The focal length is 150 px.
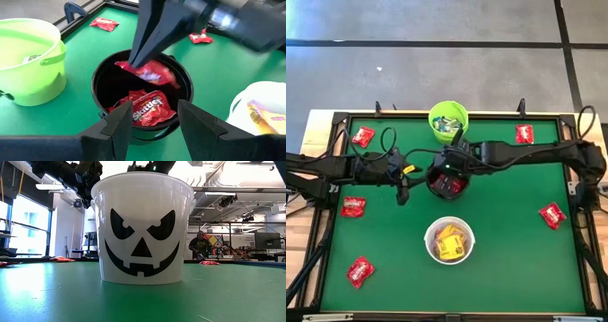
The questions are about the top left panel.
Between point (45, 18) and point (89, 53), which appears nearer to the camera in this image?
point (89, 53)

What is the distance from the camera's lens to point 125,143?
8.0 cm

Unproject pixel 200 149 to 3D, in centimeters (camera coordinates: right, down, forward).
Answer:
(2.9, 3.4, 7.3)

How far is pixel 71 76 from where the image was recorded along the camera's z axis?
1.136 ft

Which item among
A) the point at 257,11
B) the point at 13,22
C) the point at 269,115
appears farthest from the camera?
the point at 13,22

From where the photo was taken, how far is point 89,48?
16.60 inches

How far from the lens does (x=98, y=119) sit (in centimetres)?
28.3

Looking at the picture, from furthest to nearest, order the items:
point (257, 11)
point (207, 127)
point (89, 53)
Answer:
point (89, 53) → point (257, 11) → point (207, 127)

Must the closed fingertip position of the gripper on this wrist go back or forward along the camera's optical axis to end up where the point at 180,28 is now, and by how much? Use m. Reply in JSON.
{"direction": "forward", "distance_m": 0.023}

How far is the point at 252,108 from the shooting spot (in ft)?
0.778

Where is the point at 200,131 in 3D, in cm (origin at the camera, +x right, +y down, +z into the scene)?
(2.8, 2.5, 7.2)

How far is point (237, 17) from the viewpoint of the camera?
106 mm

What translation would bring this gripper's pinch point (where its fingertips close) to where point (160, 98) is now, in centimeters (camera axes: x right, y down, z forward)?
(1.9, 1.2, 14.7)

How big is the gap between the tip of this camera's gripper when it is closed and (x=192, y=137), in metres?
0.035

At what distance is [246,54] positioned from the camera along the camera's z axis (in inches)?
19.40

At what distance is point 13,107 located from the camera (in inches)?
10.94

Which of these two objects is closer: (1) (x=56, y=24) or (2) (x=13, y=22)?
(2) (x=13, y=22)

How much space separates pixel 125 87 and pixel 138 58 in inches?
5.78

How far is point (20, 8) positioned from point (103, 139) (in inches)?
126.27

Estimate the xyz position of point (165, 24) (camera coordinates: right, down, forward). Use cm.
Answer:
(1.9, -5.1, 12.8)

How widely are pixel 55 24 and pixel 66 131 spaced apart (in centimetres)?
237.7

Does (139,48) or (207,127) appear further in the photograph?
(139,48)

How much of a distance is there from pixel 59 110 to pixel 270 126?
36.3 cm

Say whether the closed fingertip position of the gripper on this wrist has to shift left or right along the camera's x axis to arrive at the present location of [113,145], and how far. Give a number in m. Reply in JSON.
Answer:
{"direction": "left", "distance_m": 0.022}

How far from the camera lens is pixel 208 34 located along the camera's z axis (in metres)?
0.555

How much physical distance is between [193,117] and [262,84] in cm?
22.9

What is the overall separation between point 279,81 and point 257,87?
27.9 cm
